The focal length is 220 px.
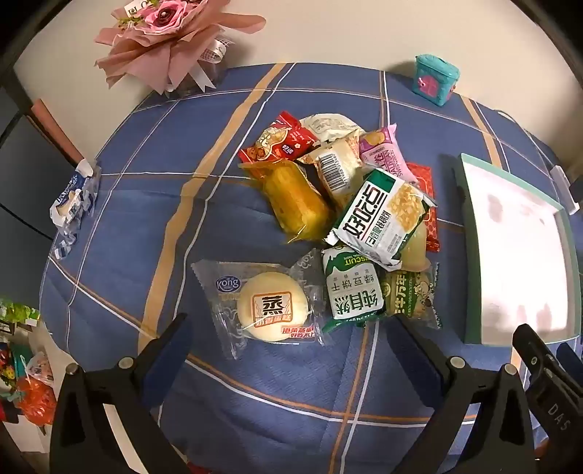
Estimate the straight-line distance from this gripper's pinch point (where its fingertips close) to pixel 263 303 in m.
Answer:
0.03

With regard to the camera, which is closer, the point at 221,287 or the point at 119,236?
the point at 221,287

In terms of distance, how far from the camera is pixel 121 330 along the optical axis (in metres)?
0.20

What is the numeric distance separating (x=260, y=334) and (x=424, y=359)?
117 millimetres

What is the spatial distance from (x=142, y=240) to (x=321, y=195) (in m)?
0.22

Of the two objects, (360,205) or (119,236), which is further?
(119,236)

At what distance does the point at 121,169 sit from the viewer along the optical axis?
0.31 meters

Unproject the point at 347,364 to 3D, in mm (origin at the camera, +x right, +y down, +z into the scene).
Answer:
(48, 97, 169)

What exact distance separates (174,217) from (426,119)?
399mm

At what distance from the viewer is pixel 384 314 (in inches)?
6.58

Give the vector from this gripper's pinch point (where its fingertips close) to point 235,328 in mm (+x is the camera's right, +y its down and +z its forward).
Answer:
(-40, 23, 24)

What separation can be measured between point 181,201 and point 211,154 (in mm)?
82

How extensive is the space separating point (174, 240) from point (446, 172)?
0.35m

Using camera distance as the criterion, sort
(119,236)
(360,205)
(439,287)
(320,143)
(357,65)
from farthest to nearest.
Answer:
(357,65) → (119,236) → (320,143) → (439,287) → (360,205)

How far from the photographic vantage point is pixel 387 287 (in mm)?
172

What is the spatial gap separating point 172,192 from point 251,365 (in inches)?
9.13

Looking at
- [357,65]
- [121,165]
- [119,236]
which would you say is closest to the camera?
[119,236]

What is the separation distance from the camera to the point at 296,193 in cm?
18.8

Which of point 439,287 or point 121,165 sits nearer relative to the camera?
point 439,287

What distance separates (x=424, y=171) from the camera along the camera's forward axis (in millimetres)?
223

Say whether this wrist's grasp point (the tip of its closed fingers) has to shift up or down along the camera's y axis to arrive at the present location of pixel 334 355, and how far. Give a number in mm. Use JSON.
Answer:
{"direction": "down", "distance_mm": 55}

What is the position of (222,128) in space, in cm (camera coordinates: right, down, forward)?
(-10.6, -19.0, 29.9)

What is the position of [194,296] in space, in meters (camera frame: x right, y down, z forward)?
(-0.096, 0.046, 0.206)

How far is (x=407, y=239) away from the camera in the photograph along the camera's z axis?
0.14 meters

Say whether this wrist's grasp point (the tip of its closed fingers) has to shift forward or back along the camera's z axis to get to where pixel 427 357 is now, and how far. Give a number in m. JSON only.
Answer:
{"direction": "back", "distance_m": 0.065}

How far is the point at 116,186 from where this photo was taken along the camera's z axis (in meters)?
0.29

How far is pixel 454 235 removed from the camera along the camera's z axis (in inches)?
7.78
